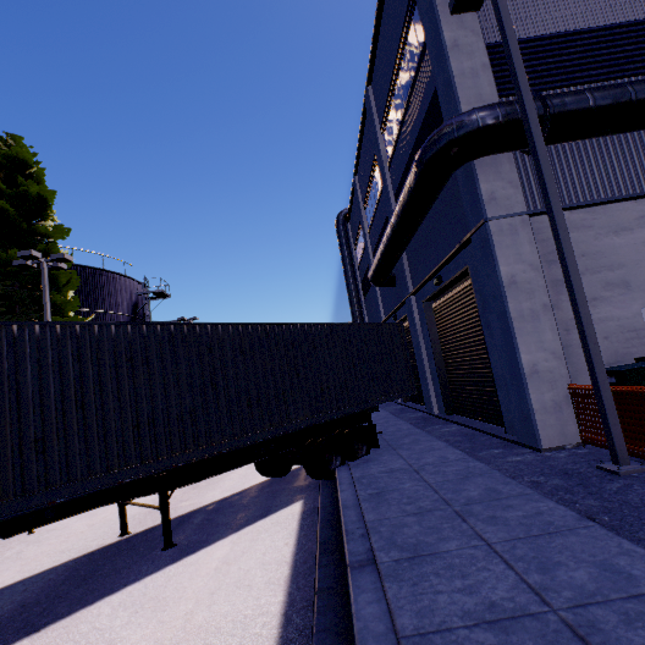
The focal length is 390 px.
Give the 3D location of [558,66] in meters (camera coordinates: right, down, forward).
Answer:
(5.73, -6.19, 9.52)

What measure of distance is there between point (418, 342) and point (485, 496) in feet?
36.0

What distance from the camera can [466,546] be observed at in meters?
4.34

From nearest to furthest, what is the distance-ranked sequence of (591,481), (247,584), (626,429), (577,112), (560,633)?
(560,633)
(247,584)
(591,481)
(626,429)
(577,112)

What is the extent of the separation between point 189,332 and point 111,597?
4005 mm

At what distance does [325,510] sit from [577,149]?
9.73 meters

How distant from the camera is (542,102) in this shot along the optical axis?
25.3 feet

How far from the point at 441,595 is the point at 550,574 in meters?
1.01

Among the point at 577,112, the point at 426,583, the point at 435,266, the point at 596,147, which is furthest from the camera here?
the point at 435,266

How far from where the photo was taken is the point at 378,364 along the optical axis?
38.0 ft

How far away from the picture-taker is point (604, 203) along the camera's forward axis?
350 inches

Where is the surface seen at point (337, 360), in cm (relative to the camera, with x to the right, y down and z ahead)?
(39, 102, 1022)

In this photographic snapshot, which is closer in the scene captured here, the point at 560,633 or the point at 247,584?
the point at 560,633

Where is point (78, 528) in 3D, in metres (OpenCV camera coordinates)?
(-5.43, 4.60, 8.67)

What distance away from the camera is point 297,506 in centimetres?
762

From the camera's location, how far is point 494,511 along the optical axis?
203 inches

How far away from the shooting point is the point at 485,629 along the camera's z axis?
2987 mm

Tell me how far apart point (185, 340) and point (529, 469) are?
21.8ft

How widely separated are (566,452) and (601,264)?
4269mm

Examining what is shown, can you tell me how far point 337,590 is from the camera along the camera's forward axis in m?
4.27

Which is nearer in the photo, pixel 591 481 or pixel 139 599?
pixel 139 599

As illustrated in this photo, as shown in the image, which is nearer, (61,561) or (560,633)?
(560,633)

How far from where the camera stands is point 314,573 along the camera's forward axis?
4.85 m
